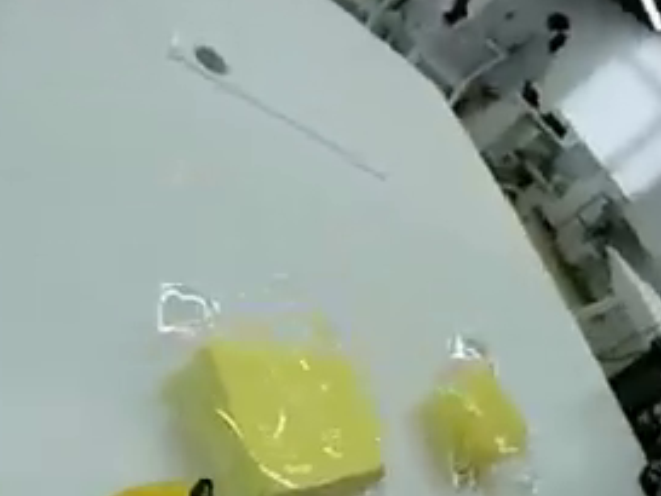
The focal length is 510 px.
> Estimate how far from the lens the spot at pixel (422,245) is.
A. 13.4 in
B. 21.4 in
B
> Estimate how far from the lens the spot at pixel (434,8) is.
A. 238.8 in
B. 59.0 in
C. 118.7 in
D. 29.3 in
C
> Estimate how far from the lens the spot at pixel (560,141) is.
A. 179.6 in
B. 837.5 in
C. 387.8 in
A
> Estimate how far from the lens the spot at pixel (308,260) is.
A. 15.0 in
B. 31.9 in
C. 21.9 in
A
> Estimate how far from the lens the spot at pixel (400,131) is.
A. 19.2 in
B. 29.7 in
B
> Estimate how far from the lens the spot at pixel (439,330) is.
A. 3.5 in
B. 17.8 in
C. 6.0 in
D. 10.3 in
B
